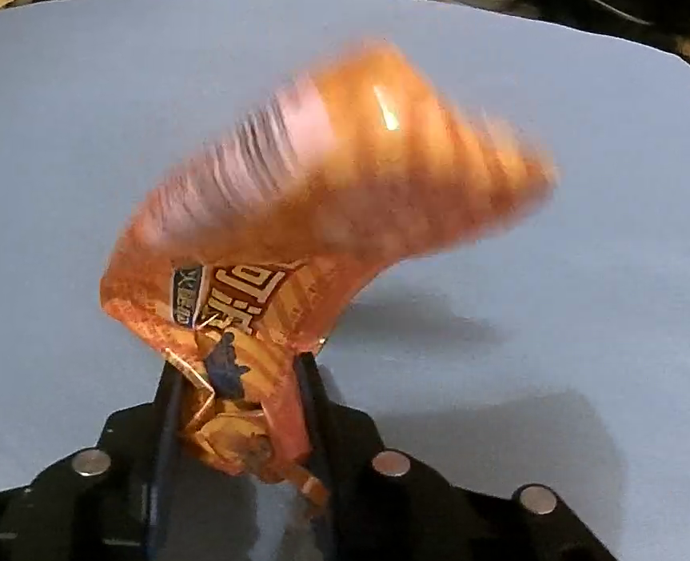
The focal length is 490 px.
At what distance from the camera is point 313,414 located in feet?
0.31

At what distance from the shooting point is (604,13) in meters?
0.54

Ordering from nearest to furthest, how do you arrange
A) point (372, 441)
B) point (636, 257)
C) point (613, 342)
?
point (372, 441) < point (613, 342) < point (636, 257)

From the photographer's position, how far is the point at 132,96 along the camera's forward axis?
0.19 m

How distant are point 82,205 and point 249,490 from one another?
4.44 inches

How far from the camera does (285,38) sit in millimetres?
227

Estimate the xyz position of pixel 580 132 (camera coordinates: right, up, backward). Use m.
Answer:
(0.119, 0.068, -0.215)

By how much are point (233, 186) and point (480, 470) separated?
0.10 metres

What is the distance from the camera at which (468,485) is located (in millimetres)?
120

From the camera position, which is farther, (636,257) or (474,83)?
(474,83)

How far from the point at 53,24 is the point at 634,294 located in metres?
0.32

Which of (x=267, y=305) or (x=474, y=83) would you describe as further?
(x=474, y=83)

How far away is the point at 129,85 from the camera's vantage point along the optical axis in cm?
19.5

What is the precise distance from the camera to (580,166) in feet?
0.66

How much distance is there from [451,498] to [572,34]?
321mm

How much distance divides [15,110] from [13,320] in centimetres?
11.7

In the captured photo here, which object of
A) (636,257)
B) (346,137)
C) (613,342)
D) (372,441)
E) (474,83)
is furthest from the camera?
(474,83)

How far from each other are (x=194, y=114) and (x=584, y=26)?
2.079ft

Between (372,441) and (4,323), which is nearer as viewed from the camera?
(372,441)

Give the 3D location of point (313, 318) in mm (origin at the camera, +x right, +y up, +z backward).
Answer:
(-7, -8, -107)

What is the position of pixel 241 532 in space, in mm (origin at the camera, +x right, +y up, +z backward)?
(-22, -61, -106)

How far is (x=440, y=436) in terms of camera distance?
12.7 centimetres

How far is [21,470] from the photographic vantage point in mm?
102
